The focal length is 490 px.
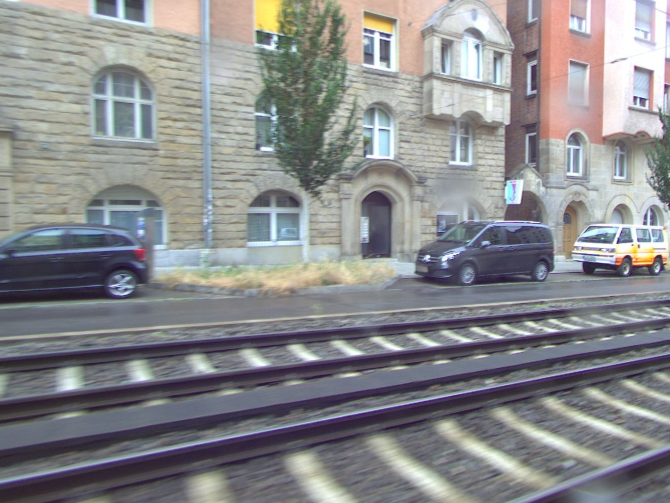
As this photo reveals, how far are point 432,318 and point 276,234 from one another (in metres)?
9.98

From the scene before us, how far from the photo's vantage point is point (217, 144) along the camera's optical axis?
15.5 metres

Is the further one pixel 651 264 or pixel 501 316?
pixel 651 264

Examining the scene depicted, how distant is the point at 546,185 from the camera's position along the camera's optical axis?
896 inches

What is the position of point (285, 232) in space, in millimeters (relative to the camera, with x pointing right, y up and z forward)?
(-1715, 663, 17300)

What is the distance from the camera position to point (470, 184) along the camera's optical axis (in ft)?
67.5

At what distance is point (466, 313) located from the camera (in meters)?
8.34

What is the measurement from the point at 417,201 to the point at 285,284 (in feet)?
30.3

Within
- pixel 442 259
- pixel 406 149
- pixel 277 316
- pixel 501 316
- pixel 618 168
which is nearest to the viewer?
pixel 277 316

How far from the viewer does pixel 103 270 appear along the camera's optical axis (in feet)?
33.6

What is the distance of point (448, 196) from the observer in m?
20.5

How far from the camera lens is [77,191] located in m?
13.8

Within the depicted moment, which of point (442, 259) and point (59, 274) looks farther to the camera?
point (442, 259)

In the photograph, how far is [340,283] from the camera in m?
12.3

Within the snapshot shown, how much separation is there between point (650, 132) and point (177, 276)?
77.4 ft

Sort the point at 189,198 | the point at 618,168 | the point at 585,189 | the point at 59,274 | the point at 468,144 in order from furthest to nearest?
the point at 618,168 > the point at 585,189 > the point at 468,144 > the point at 189,198 > the point at 59,274

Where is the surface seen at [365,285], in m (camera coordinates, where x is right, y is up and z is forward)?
(0.80, -0.83, 12.64)

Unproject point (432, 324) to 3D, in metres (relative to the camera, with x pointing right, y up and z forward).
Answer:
(1.59, -1.14, 7.90)

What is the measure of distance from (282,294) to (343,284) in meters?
1.71

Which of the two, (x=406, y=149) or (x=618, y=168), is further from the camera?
(x=618, y=168)

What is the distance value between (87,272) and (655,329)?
10102 millimetres

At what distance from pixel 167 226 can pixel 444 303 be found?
938 cm

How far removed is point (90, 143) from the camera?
544 inches
